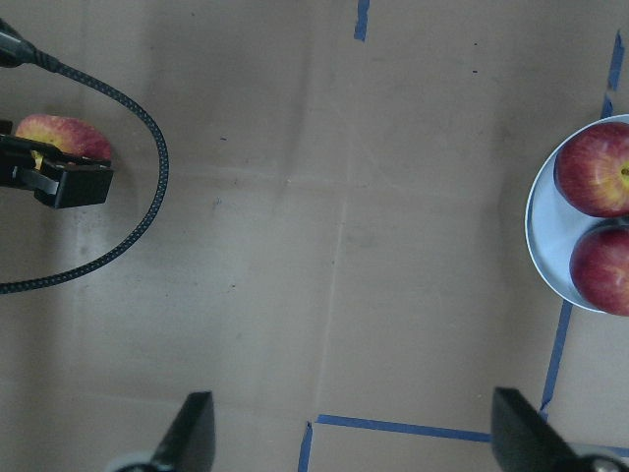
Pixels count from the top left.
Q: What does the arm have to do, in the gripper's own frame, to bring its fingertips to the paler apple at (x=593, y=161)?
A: Right: 204 millimetres, up: 93 millimetres, forward: 209 millimetres
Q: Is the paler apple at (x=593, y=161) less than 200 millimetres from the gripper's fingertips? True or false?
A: False
